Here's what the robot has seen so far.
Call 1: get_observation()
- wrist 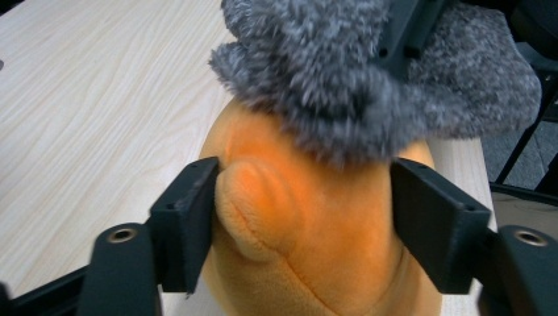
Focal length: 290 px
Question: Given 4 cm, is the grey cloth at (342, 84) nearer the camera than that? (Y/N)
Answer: N

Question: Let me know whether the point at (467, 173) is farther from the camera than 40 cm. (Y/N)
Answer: N

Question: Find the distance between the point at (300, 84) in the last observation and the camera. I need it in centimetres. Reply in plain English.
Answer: Estimated at 9.3 cm.

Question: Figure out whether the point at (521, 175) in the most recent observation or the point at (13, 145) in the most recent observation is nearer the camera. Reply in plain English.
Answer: Pretty sure it's the point at (13, 145) in the most recent observation.

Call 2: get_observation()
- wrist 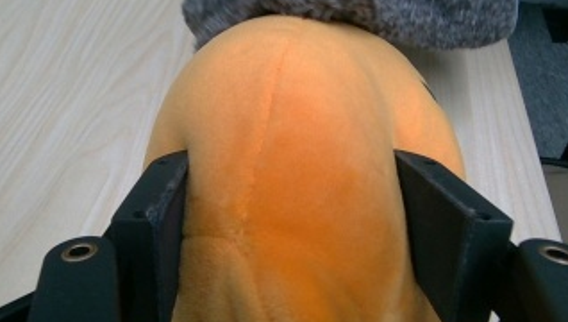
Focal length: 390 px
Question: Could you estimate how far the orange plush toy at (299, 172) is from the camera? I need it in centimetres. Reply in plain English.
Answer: The orange plush toy at (299, 172) sits about 8.4 cm away.

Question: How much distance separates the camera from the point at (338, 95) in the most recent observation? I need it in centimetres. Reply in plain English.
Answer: Somewhere near 9.1 cm.

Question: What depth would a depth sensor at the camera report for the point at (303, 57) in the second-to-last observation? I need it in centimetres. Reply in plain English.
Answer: Around 9.1 cm.

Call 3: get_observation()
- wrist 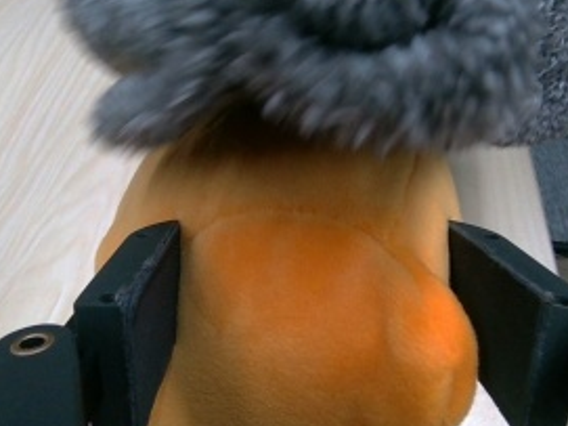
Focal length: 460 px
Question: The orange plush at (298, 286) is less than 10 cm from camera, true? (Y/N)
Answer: Y

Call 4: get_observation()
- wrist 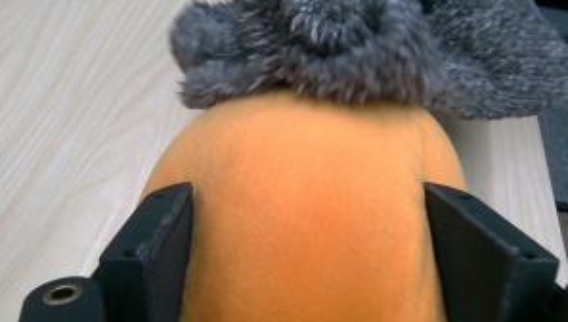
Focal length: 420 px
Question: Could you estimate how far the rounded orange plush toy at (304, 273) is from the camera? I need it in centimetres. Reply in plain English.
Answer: Approximately 8.2 cm.

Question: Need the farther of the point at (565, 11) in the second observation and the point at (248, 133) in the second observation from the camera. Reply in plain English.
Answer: Farther: the point at (565, 11) in the second observation

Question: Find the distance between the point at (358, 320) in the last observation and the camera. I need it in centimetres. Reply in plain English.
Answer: Its depth is about 7.9 cm.

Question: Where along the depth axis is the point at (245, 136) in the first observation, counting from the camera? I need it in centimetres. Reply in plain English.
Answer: Maybe 9.0 cm.

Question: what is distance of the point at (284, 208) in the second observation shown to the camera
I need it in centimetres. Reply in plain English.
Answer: Somewhere near 8.3 cm.

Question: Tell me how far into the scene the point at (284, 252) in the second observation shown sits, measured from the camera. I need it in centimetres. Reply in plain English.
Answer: Its depth is about 8.1 cm.

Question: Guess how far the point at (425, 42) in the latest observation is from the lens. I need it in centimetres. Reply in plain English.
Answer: Close to 10.1 cm.

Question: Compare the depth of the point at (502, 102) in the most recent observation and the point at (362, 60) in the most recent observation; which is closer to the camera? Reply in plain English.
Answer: the point at (362, 60) in the most recent observation

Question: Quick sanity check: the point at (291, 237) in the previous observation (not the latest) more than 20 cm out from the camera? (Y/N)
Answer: N

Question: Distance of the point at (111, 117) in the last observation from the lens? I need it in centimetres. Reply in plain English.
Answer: It's 26.3 cm away.

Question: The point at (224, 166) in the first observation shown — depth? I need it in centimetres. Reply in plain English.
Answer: Estimated at 9.2 cm.

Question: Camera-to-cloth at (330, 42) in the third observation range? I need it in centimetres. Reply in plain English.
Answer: 6.6 cm, roughly.

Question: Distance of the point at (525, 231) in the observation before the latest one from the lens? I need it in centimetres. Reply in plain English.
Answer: Depth: 22.1 cm.

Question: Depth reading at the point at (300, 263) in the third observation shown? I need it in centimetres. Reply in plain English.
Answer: Somewhere near 8.1 cm.

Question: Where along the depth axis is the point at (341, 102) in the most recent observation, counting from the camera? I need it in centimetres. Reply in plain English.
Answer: 10.1 cm from the camera.

